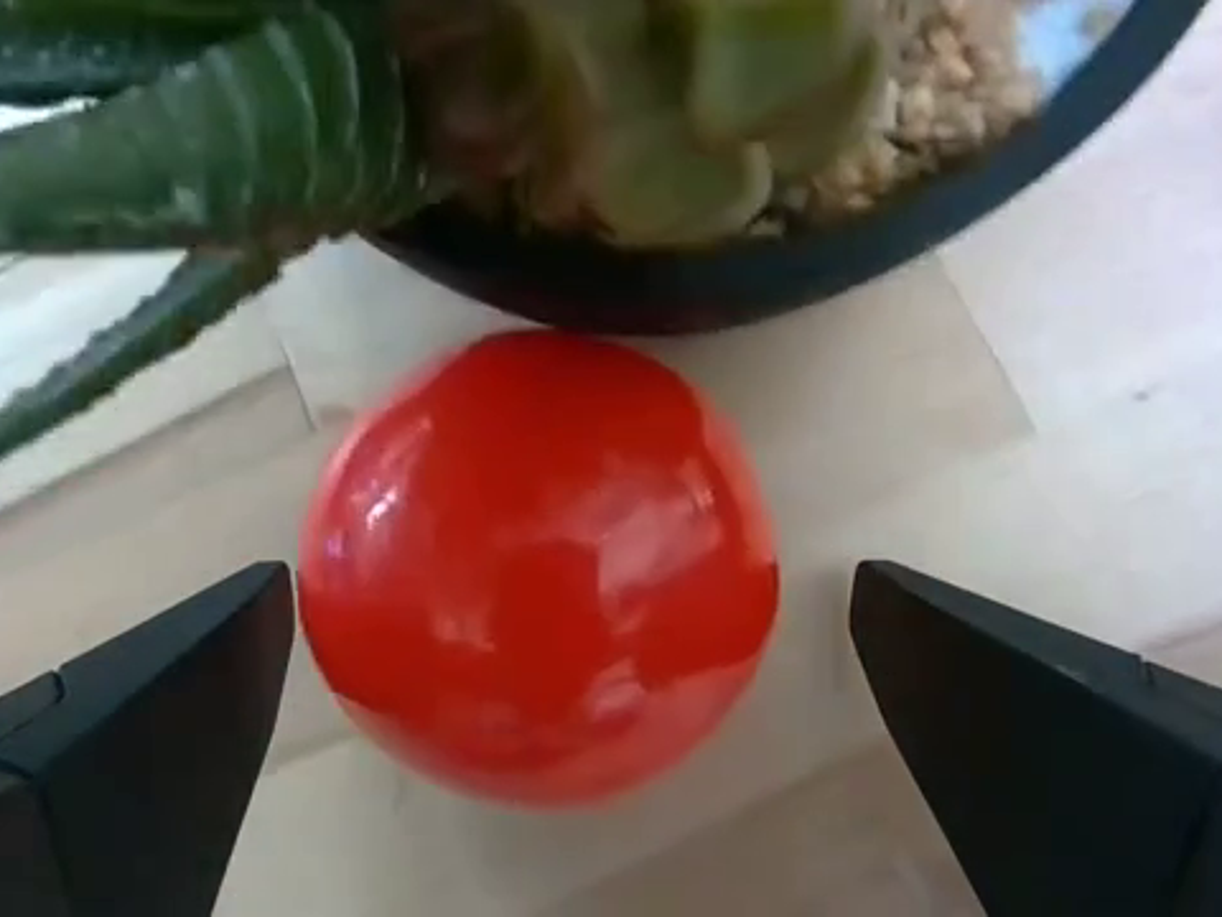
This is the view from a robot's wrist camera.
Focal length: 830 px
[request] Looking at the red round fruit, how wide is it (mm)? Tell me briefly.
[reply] Around 49mm across.
